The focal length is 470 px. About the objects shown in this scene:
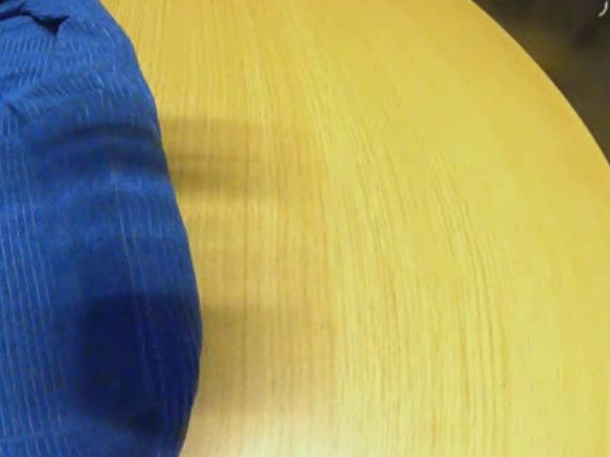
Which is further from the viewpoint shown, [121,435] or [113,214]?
[113,214]

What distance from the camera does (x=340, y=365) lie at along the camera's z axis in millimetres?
158

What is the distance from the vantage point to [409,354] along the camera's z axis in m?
0.17

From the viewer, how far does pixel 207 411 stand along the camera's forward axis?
134 mm

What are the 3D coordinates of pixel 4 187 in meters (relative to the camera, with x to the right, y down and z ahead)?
(-0.111, -0.024, 0.147)

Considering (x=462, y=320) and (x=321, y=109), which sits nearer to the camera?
(x=462, y=320)

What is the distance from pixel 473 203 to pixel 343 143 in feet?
0.25

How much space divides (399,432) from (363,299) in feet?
0.19

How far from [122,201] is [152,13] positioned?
0.19 metres

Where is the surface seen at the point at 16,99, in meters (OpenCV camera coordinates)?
(-0.120, -0.076, 0.171)

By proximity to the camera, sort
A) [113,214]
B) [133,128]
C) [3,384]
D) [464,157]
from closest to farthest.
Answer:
[3,384], [113,214], [133,128], [464,157]

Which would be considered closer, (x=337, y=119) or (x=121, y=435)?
(x=121, y=435)

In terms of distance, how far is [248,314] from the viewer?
0.16m

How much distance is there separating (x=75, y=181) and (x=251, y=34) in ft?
0.57

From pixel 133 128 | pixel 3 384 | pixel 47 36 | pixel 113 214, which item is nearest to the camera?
pixel 3 384

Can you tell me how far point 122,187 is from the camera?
0.15m

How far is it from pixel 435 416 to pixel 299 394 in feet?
0.20

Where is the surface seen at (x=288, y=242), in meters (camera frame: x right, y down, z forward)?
(-0.007, 0.006, 0.179)

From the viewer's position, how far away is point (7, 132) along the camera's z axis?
6.34 inches

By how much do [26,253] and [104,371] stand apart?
0.186ft

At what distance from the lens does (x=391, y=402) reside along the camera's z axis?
15.8 cm

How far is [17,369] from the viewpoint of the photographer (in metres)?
0.11

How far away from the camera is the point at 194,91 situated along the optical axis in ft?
0.71
